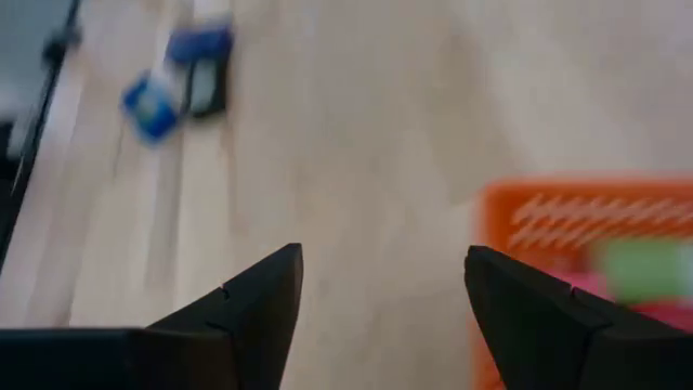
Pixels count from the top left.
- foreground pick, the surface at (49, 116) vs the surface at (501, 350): The surface at (501, 350).
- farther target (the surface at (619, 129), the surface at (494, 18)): The surface at (494, 18).
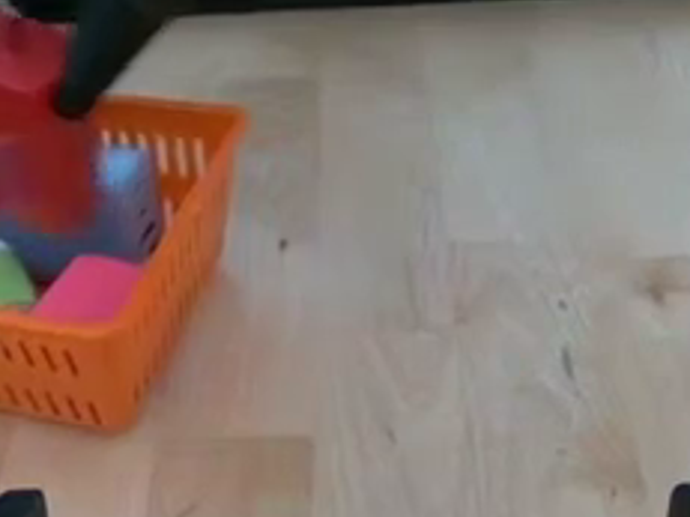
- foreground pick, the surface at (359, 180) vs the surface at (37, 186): The surface at (37, 186).
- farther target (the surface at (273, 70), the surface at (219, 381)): The surface at (273, 70).
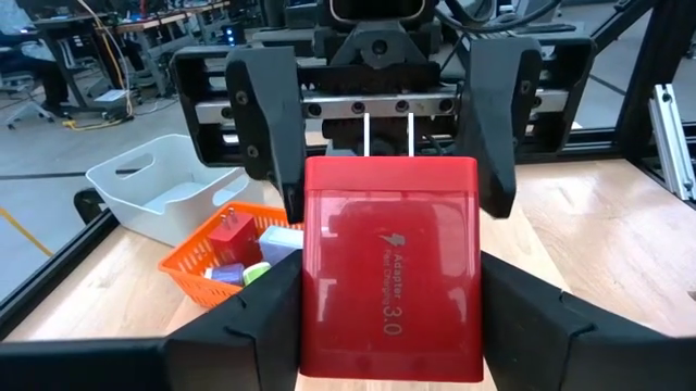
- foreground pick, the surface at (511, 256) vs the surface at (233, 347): The surface at (233, 347).
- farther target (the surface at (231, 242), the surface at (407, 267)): The surface at (231, 242).
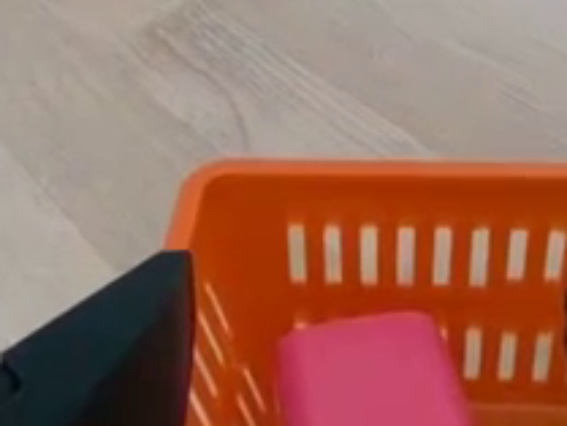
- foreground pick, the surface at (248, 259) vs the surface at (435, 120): The surface at (248, 259).
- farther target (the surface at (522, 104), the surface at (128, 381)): The surface at (522, 104).
